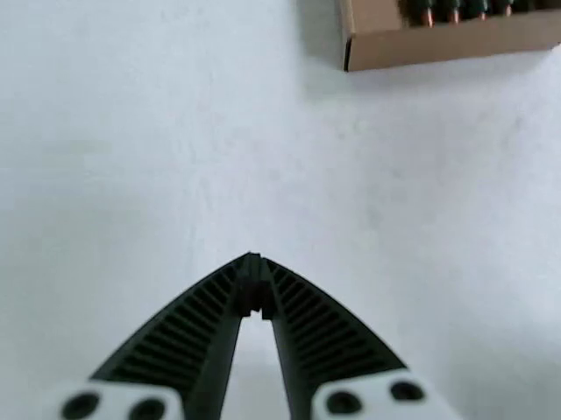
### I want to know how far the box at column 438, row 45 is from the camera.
27.9 centimeters

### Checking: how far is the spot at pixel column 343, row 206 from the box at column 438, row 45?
13.1 centimeters

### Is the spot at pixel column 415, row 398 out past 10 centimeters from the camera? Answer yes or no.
No

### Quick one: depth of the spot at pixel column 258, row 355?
27.6 centimeters

